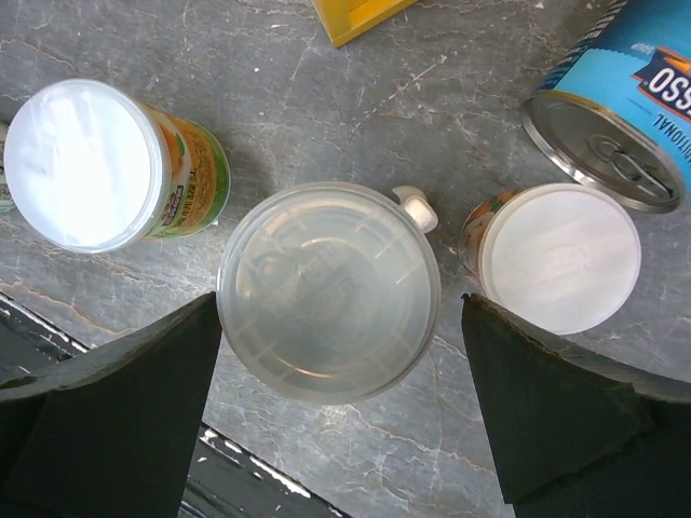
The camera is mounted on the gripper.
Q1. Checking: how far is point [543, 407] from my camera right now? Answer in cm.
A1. Point [543, 407] sits about 9.0 centimeters away.

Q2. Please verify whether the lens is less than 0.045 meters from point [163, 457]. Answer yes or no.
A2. no

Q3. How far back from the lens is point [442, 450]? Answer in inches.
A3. Somewhere near 10.7 inches.

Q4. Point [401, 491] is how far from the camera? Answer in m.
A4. Close to 0.279 meters.

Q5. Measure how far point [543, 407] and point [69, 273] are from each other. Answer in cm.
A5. About 30.0 centimeters.

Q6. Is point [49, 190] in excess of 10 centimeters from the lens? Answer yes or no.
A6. yes

